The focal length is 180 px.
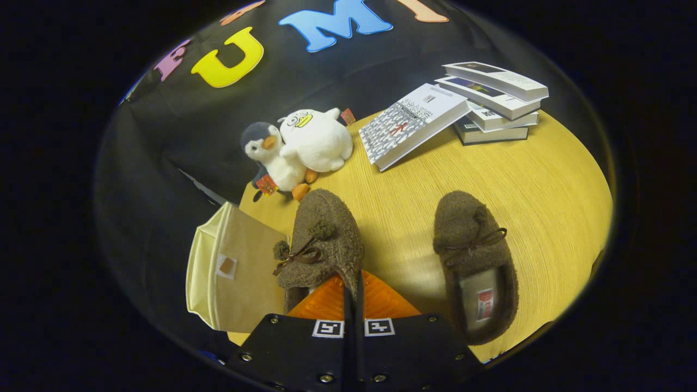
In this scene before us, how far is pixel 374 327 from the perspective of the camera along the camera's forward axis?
0.209 ft

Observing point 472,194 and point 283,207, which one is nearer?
point 472,194

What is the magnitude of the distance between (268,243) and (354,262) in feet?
0.774

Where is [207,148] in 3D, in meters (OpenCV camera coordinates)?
(-0.663, -0.282, 0.573)

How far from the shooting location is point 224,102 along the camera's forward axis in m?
0.450

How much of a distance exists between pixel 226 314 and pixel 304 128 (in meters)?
0.427

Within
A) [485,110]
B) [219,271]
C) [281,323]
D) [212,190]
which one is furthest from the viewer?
[212,190]

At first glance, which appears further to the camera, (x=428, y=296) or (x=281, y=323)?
(x=428, y=296)

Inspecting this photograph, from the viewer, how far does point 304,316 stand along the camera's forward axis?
0.078m

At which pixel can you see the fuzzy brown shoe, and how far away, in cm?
(322, 240), 14.4 cm

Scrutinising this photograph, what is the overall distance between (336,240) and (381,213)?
0.173 m

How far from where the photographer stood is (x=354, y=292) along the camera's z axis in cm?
10.8

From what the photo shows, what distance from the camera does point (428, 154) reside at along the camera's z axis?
12.38 inches

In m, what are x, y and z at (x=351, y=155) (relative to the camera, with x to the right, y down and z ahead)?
(-0.004, -0.133, 0.426)

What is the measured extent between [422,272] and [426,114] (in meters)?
0.320

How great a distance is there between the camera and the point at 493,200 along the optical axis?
210 millimetres

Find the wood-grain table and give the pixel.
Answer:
[544, 180]

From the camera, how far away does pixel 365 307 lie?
90 millimetres

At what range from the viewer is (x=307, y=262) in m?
0.134
